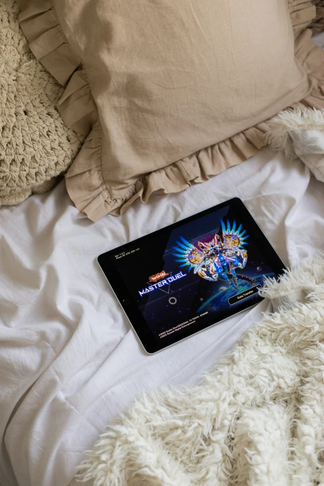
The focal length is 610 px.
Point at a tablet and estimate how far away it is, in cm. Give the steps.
Pixel: (191, 274)
Edge pixels: (122, 306), (265, 239)
Span in the image = √((265 - 122)² + (306 - 239)²) = 158 px
Real span ≈ 24.5 cm
Distance from the camera = focal length × real span / span in the image = 610 × 24.5 / 158 = 94.6 cm
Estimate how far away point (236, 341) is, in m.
0.904
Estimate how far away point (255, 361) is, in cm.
86.0
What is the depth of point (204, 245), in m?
0.972
